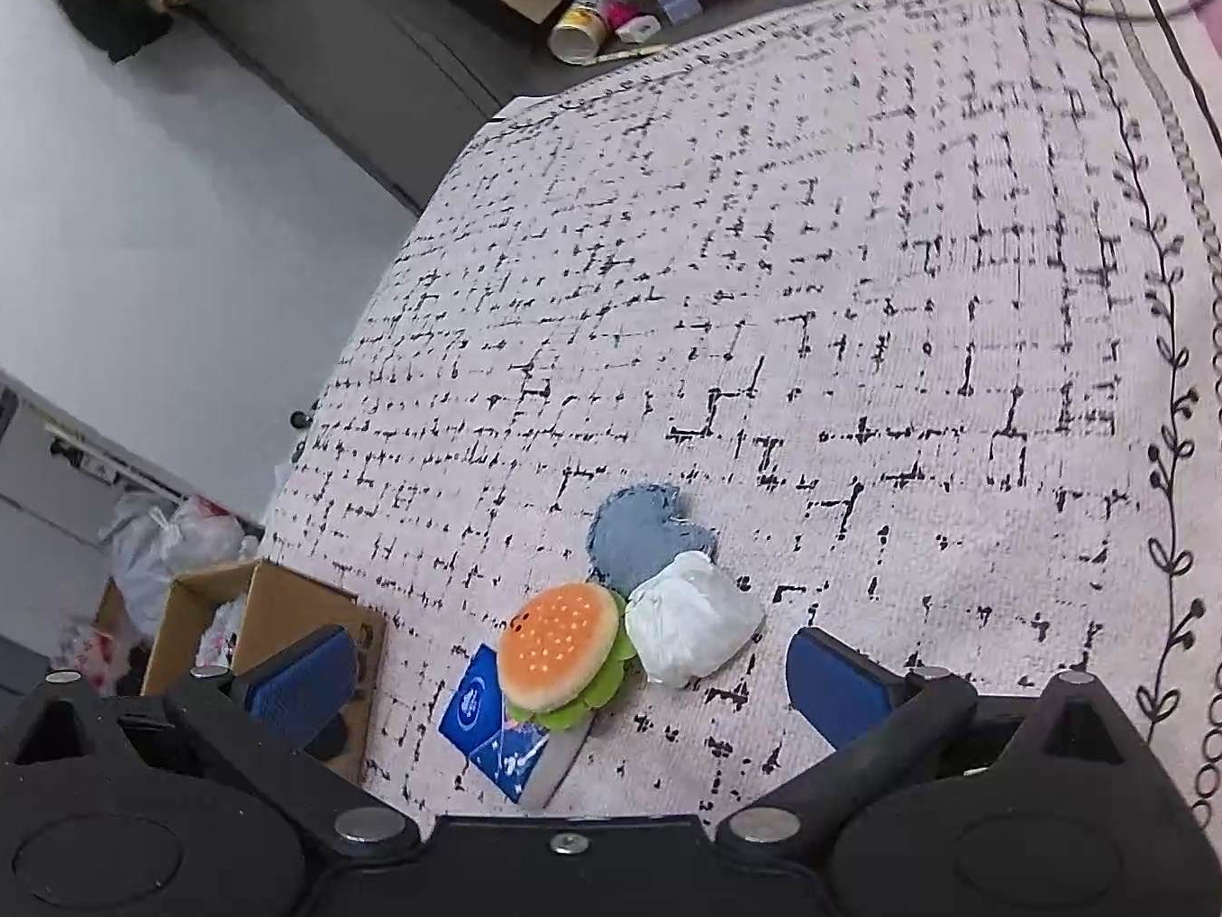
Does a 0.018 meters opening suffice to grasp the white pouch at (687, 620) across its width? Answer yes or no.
No
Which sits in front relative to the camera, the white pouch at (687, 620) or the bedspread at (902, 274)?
The white pouch
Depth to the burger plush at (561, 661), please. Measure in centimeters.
Approximately 23.8 centimeters
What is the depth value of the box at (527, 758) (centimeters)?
Approximately 25.1 centimeters
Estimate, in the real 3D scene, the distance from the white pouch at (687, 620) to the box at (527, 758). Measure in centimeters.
Approximately 9.0 centimeters
